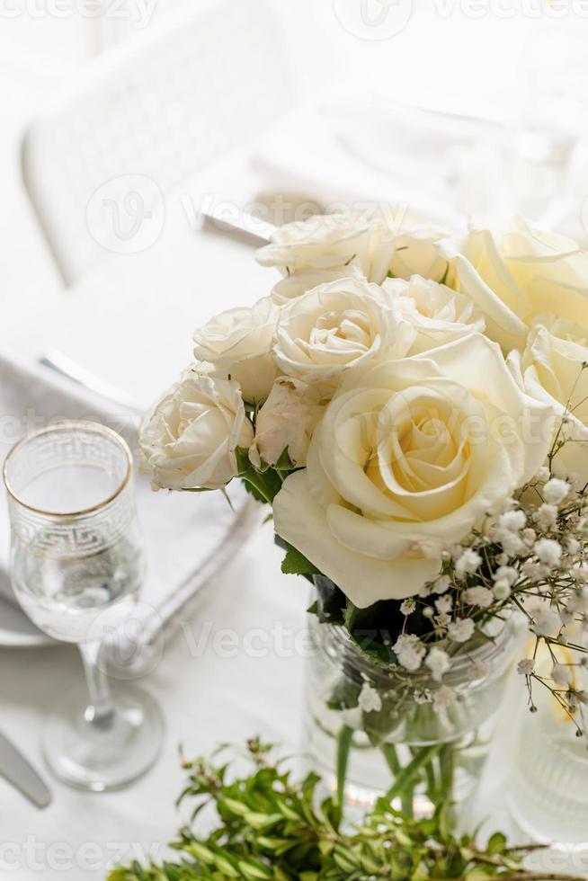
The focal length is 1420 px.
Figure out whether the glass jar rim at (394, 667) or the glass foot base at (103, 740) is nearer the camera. The glass jar rim is closer.
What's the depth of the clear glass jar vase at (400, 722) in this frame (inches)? 24.9 in.
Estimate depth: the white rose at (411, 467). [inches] About 20.1 in.
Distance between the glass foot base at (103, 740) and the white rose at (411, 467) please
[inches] Around 12.0 in, point to point.
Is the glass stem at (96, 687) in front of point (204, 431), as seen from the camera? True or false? false
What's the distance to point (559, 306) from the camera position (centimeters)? 56.0 cm.
